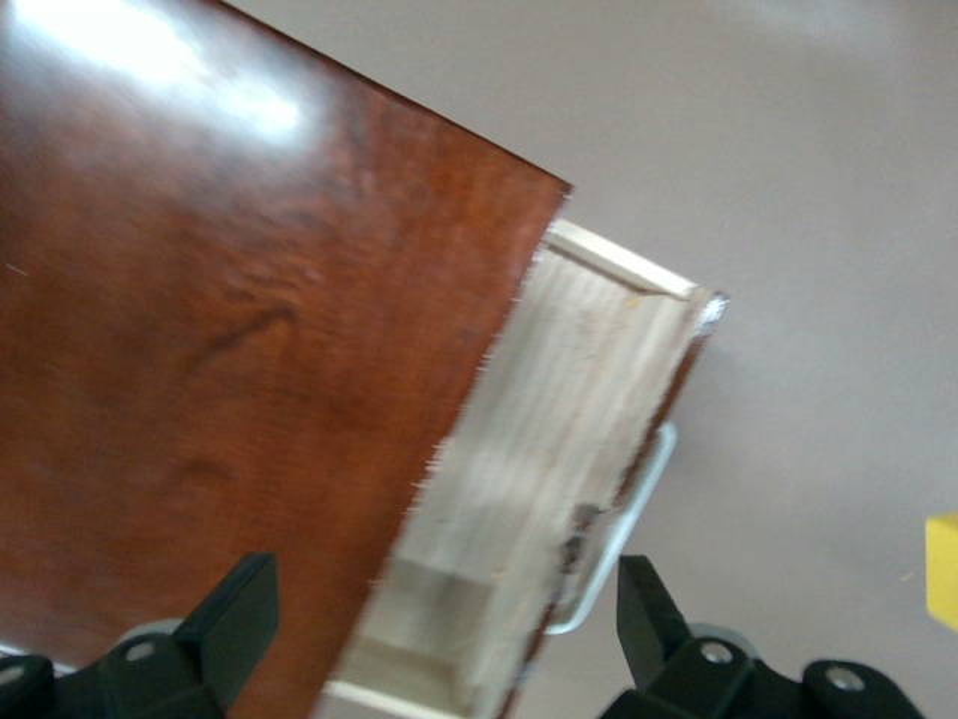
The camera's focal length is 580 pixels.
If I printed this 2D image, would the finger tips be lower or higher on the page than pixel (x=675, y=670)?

higher

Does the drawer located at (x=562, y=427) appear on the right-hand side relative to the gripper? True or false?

true

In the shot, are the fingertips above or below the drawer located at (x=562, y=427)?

below

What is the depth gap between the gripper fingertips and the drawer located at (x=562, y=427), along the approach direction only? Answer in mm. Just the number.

244

